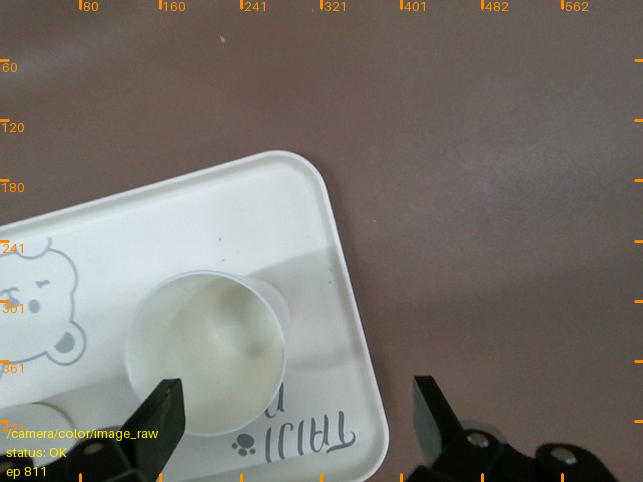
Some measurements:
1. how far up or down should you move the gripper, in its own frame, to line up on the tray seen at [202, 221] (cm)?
up 6.2
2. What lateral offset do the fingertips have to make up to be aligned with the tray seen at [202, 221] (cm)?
left 7.1
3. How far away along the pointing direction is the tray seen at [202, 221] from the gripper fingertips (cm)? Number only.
10.9
